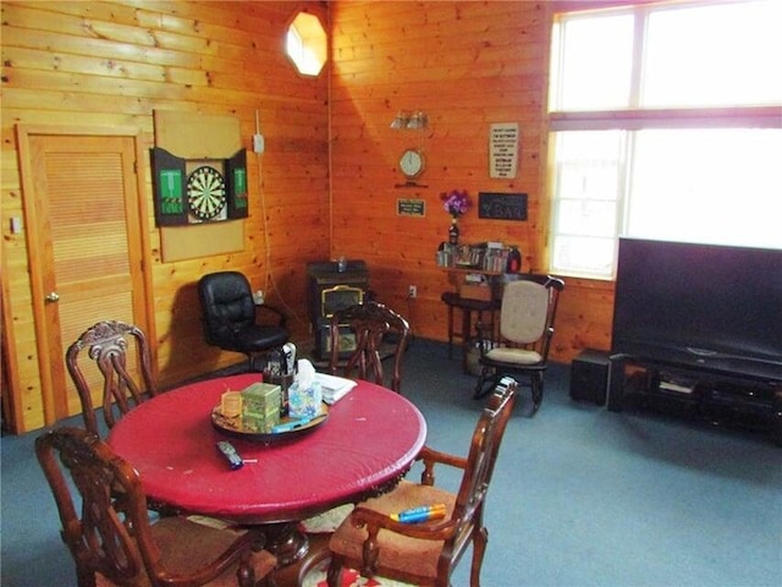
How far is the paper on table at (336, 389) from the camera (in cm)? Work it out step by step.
Edges: (318, 383), (357, 383)
Real span across the view ~ 17.2 cm
Span in the image = 357 - 318 = 39 px
Focal length ~ 650 px
Depth = focal length * real span / span in the image = 650 * 17.2 / 39 = 286.7 cm
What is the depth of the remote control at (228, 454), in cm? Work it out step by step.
Edges: (220, 440), (240, 468)
Real span across the view ~ 11.8 cm
Span in the image = sqrt((240 - 220)**2 + (468 - 440)**2) = 34 px
Depth = focal length * real span / span in the image = 650 * 11.8 / 34 = 225.6 cm
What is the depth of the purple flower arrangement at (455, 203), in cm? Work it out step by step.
Edges: (440, 200), (471, 200)
Real span across the view ~ 27.0 cm
Span in the image = 471 - 440 = 31 px
Depth = focal length * real span / span in the image = 650 * 27.0 / 31 = 566.1 cm
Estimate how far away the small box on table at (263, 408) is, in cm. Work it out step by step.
Edges: (261, 382), (261, 434)
Real span across the view ~ 19.2 cm
Span in the image = 434 - 382 = 52 px
Depth = focal length * real span / span in the image = 650 * 19.2 / 52 = 240.0 cm
